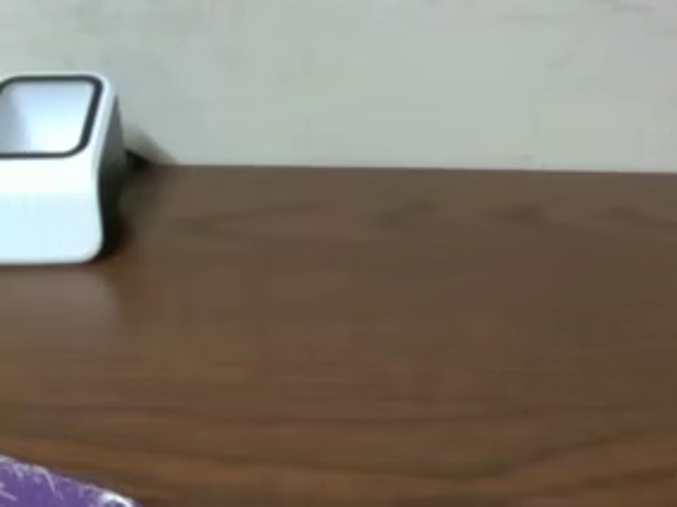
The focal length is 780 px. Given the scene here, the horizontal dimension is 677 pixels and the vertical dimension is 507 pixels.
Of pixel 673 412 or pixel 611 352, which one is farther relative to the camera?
pixel 611 352

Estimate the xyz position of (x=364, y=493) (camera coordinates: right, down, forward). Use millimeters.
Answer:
(11, 99, 313)

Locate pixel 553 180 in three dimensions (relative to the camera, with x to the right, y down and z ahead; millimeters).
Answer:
(163, -55, 585)

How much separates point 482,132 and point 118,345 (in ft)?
1.059

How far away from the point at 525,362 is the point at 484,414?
0.048m

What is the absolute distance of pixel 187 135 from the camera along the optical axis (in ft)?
2.002

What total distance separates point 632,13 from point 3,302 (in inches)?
17.87

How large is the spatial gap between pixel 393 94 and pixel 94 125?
21.8 cm

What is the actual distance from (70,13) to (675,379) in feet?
1.544

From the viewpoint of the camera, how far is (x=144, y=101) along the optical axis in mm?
598

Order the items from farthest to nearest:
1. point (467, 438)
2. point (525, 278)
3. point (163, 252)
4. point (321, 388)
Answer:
point (163, 252)
point (525, 278)
point (321, 388)
point (467, 438)

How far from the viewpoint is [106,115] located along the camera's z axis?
0.498 m

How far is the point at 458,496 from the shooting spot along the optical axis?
1.019 feet

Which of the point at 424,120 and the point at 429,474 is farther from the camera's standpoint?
the point at 424,120

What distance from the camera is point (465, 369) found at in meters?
0.384

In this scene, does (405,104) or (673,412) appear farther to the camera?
(405,104)

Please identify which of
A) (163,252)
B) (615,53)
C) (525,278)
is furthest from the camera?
(615,53)

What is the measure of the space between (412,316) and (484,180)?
19.6cm

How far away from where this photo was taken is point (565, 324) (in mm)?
417

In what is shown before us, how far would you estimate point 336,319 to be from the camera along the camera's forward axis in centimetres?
42.6

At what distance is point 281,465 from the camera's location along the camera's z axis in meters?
0.329

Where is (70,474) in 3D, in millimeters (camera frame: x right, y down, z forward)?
(-113, 94, 327)

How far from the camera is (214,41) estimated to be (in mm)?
574
